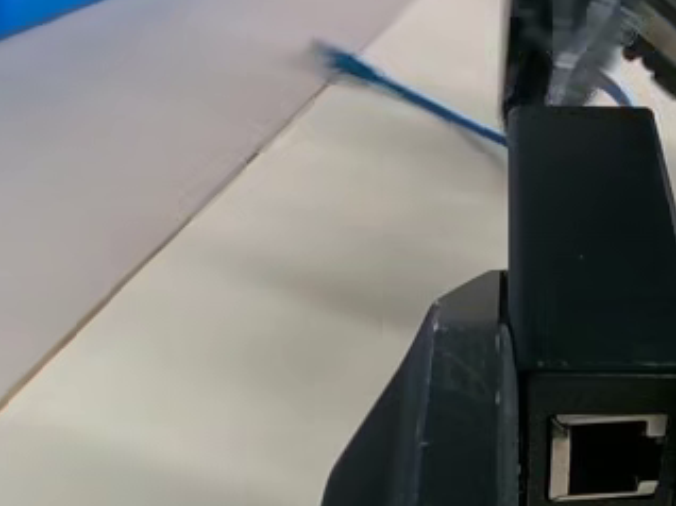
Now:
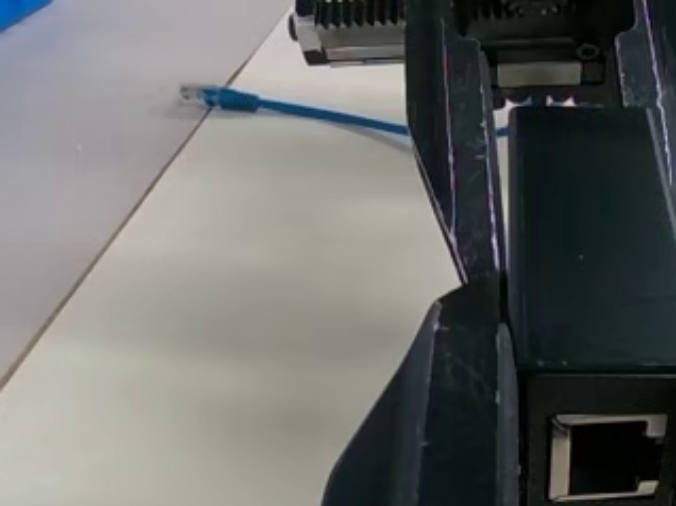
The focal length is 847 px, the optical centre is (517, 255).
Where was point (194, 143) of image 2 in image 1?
[300, 120]
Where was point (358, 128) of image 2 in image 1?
[458, 127]
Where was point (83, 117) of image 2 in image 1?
[199, 78]
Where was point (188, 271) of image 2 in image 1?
[279, 239]
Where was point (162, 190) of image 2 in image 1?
[264, 159]
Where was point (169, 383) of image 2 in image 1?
[247, 343]
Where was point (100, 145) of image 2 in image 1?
[212, 107]
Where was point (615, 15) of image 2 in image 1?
moved
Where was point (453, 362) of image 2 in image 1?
on the gripper
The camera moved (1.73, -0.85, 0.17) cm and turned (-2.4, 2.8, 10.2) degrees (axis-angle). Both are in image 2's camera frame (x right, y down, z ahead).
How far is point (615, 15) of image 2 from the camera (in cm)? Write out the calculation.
In image 1: it moved, so can't triangulate
Estimated depth ≈ 14.6 cm
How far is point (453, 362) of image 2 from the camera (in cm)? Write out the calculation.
In image 1: it moves with the camera, so can't triangulate
Estimated depth ≈ 7.1 cm
